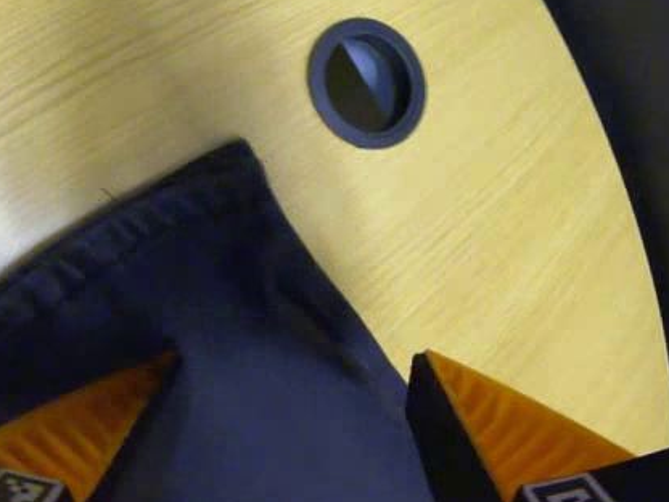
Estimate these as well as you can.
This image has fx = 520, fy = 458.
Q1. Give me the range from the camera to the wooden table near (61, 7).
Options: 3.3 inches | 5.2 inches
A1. 5.2 inches

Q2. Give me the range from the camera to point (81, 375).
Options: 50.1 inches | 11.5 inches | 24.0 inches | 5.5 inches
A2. 5.5 inches

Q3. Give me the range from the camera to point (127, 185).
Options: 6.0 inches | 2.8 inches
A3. 6.0 inches

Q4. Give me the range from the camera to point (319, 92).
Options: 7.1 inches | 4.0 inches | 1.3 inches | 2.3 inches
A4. 7.1 inches

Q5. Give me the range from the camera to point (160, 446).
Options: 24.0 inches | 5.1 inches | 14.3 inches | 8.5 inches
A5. 5.1 inches

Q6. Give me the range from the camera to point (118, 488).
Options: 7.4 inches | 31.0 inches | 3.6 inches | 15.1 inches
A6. 3.6 inches

